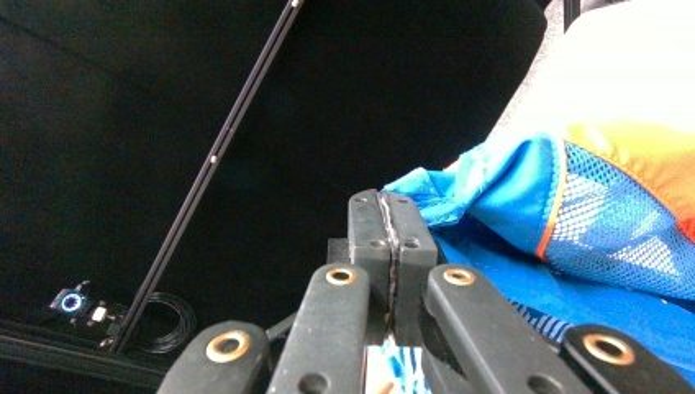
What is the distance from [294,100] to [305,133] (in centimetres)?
11.5

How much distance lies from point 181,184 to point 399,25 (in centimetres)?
89.2

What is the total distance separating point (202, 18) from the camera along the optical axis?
3.392ft

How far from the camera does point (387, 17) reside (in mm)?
1173

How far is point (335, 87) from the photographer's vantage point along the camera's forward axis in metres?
1.196

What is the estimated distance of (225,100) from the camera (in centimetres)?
111.0

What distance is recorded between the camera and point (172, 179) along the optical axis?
1.141 metres

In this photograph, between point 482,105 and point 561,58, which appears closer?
point 561,58

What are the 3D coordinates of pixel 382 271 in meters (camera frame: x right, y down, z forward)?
(0.008, 0.018, 0.084)

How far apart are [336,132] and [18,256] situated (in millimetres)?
1067

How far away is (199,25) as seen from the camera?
1037 millimetres

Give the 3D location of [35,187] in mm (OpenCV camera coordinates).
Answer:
(-923, -25, 1047)

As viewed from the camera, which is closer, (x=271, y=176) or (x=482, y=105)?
(x=271, y=176)

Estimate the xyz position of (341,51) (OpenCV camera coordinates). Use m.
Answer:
(-0.017, -0.475, 1.167)

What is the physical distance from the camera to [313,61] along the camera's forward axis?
1.153m

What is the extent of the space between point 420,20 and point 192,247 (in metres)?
1.105

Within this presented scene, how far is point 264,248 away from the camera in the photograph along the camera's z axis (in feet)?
4.317

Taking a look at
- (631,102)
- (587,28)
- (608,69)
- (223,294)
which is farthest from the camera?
(223,294)

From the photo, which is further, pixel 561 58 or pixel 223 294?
pixel 223 294

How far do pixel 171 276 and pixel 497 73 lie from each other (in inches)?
55.40

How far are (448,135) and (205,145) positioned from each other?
2.853 ft

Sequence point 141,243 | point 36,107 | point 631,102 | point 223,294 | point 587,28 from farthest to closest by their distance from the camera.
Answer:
1. point 223,294
2. point 141,243
3. point 36,107
4. point 587,28
5. point 631,102

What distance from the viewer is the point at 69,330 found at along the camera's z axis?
1.180m
